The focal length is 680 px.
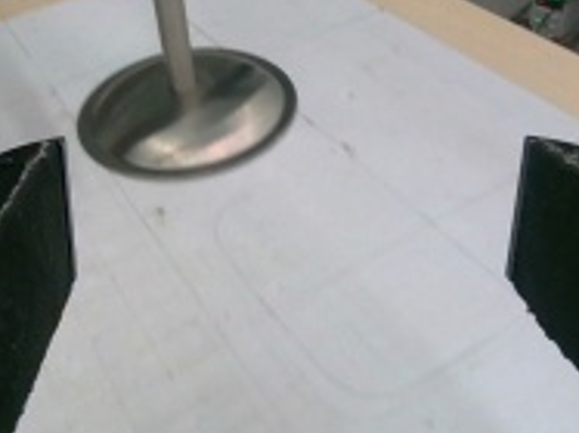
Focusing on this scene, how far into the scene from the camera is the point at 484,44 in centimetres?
51.5

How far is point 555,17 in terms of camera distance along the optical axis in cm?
158.2

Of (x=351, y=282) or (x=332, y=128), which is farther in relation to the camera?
(x=332, y=128)

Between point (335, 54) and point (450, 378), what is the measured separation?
0.882ft

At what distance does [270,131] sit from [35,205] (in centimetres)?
33.6

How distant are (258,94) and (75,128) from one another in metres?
0.124

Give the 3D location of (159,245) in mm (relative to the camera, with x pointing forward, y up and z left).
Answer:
(357, -15, 70)

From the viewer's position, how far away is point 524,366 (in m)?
0.298

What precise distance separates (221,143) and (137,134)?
55 millimetres

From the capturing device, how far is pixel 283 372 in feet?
0.981

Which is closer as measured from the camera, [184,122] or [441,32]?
[184,122]

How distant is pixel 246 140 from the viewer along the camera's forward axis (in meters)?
0.414

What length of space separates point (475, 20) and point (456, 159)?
0.202m

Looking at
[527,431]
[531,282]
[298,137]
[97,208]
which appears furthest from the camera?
[298,137]

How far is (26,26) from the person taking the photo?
54.7 cm

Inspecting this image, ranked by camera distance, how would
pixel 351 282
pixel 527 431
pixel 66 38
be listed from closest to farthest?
1. pixel 527 431
2. pixel 351 282
3. pixel 66 38

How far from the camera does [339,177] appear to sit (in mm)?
390

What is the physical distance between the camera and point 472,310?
0.319m

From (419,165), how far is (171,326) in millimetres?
171

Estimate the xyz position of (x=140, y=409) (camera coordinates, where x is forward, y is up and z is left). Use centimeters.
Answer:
(28.8, -8.1, 6.3)

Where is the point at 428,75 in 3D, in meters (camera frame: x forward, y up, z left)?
(0.461, 0.096, -0.094)

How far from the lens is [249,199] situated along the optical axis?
1.243ft

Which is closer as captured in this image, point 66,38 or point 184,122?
point 184,122
